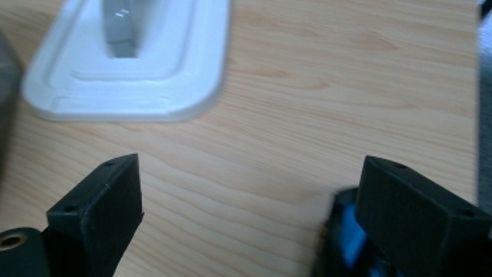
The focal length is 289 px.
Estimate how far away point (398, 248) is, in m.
0.081
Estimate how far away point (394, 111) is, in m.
0.215
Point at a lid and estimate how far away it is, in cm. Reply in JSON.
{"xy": [132, 68], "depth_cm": 24.2}
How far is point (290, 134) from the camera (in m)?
0.210
